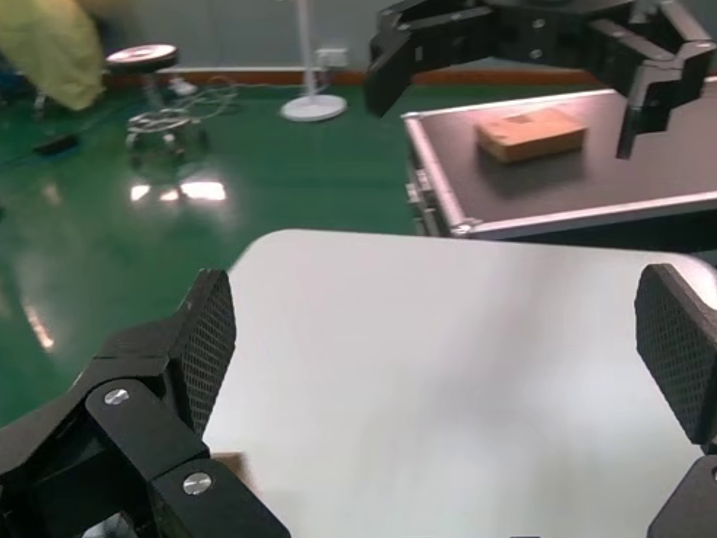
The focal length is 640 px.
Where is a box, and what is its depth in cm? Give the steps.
Pixel: (535, 133)
Opposite edges: (480, 144), (583, 126)
Size in the image = sqrt((583 - 480)^2 + (144 - 126)^2) = 105 px
Physical size: about 27.6 cm
Depth = focal length * physical size / size in the image = 640 * 27.6 / 105 = 168.2 cm
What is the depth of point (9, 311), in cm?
207.3
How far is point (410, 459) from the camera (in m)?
0.547
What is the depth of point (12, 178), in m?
2.833
